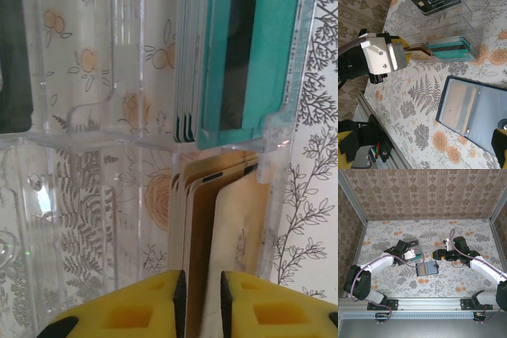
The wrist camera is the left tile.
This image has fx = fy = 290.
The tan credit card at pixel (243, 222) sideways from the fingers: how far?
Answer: right: 1.7 cm
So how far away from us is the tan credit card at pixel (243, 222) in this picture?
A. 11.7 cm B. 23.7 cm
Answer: A.
